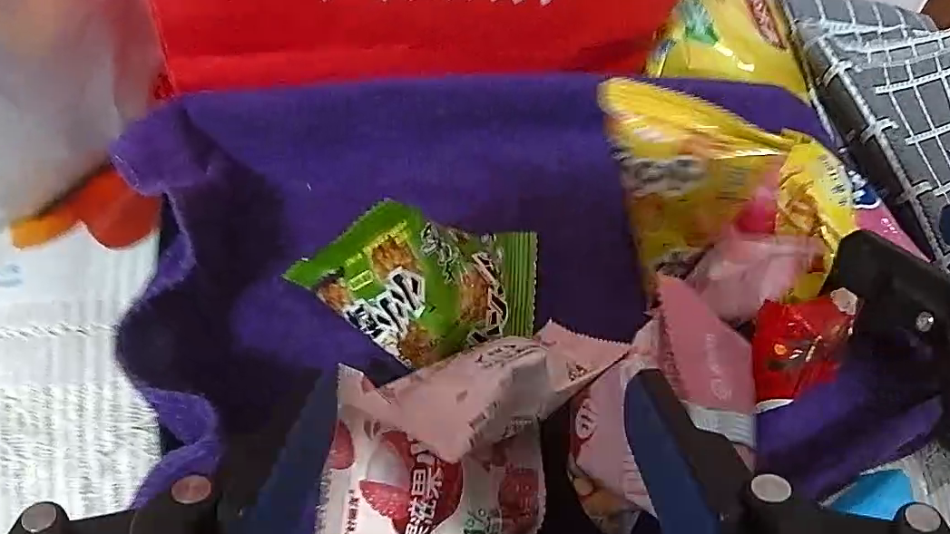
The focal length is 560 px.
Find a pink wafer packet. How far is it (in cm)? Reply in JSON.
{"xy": [476, 398], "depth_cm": 14.2}
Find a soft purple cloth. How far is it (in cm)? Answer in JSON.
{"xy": [264, 177], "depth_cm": 22.0}
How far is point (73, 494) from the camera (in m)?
0.14
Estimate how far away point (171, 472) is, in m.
0.13
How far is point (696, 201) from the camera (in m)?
0.20
